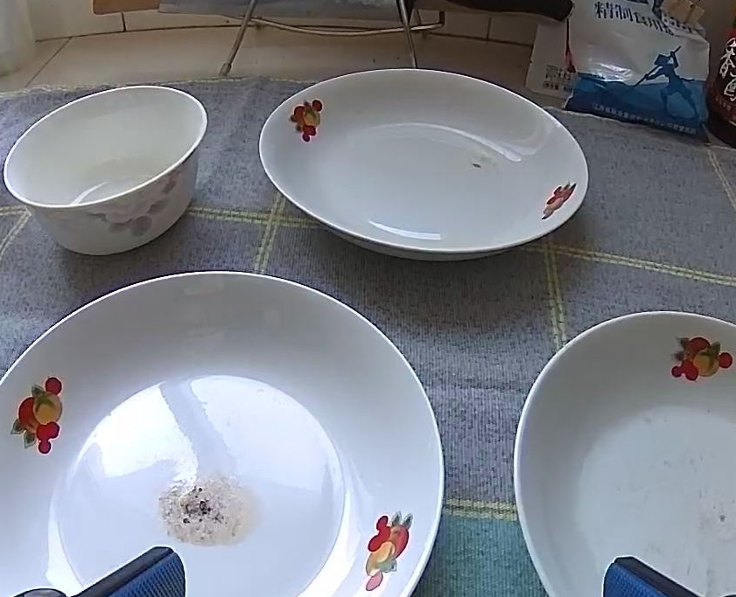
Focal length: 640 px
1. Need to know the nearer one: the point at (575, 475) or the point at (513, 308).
The point at (575, 475)
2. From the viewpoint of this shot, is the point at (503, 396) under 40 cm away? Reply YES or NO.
YES
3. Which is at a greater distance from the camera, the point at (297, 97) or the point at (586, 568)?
The point at (297, 97)
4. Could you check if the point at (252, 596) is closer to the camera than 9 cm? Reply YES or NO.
NO
